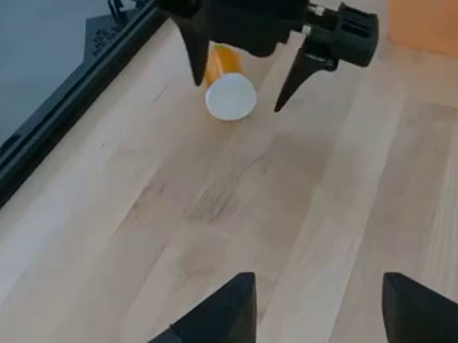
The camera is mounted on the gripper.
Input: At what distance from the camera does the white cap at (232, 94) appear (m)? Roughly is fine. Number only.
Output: 0.40
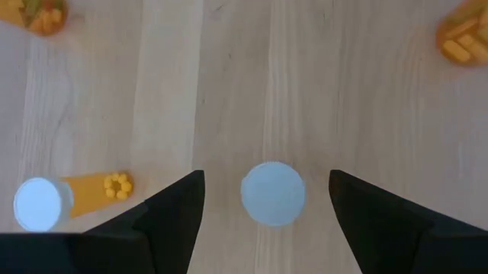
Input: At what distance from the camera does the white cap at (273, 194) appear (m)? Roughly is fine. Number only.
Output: 0.10
